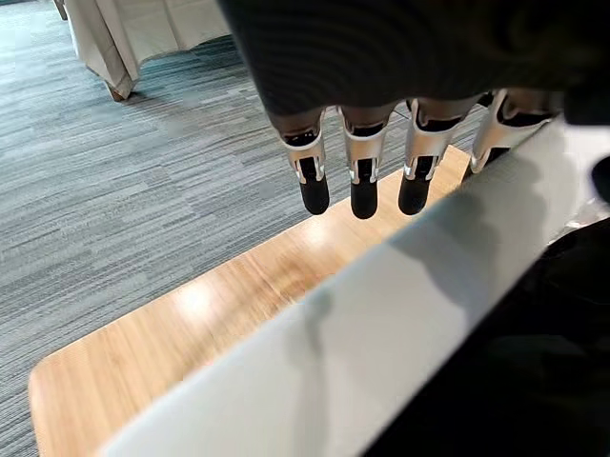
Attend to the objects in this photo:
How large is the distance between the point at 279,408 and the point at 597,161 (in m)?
0.110

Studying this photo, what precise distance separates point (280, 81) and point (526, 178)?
0.071 m

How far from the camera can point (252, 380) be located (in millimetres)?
75

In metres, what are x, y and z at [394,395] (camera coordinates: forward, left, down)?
(0.076, -0.021, 0.038)

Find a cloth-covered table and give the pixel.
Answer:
(143, 29)

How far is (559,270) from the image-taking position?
138 millimetres

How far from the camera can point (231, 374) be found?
0.077m

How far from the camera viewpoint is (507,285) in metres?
0.078

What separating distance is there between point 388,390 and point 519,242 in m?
0.052

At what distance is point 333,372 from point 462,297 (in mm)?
42

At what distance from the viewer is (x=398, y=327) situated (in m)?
0.083

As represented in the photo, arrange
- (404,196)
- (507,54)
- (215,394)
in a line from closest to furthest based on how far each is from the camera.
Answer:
(507,54) < (215,394) < (404,196)

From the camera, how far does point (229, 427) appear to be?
2.76 inches

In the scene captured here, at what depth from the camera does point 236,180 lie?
865mm

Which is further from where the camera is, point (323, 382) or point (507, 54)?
point (323, 382)

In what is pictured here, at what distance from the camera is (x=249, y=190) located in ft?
2.795

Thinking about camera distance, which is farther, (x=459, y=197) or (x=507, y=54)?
(x=459, y=197)

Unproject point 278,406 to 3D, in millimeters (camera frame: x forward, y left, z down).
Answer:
(73, 8, 39)
